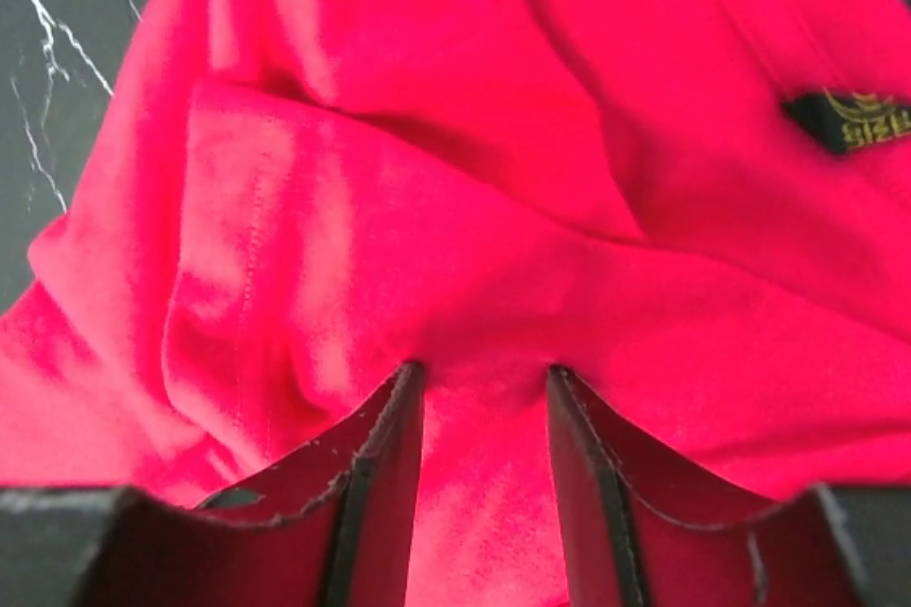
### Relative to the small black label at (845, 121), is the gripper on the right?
Nope.

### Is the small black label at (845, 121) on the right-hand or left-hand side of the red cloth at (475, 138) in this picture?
right

